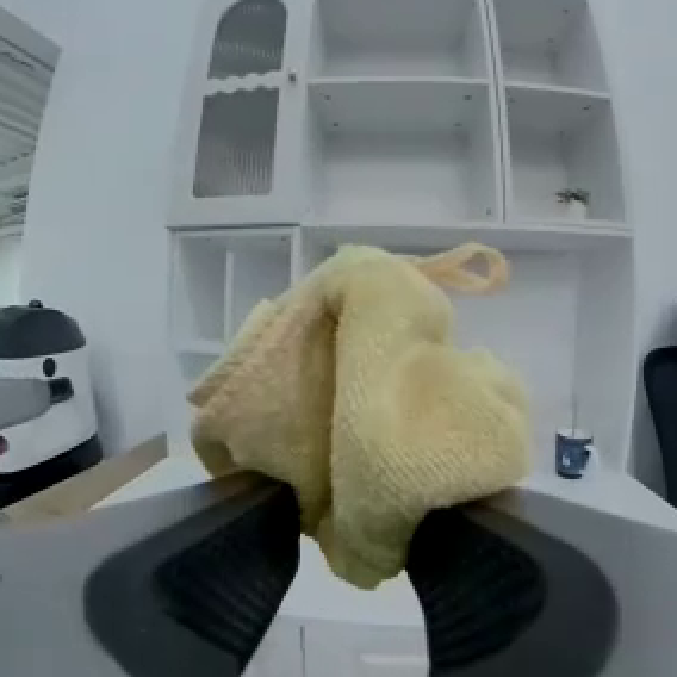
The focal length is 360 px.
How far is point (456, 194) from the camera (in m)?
0.902
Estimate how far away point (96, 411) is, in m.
1.084
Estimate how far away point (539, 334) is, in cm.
88.3
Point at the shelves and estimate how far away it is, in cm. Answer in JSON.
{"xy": [406, 134], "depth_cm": 91.6}
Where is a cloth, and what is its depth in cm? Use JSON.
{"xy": [365, 394], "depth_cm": 8.2}
